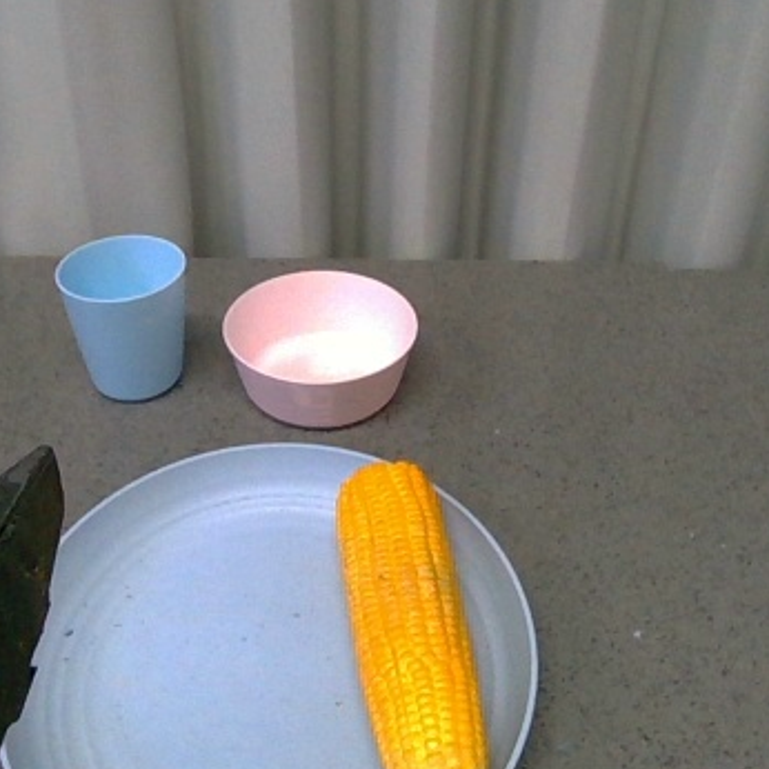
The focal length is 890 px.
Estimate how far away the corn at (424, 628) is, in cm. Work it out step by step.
Actual size ~ 4.6 cm
Opposite edges: (354, 641), (465, 621)
Size in the image = sqrt((465 - 354)**2 + (641 - 621)**2) = 113 px
Distance from the camera = focal length * actual size / size in the image = 890 * 4.6 / 113 = 36.2 cm
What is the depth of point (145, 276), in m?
0.566
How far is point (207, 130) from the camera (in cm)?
68.6
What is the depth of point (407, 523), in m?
0.389
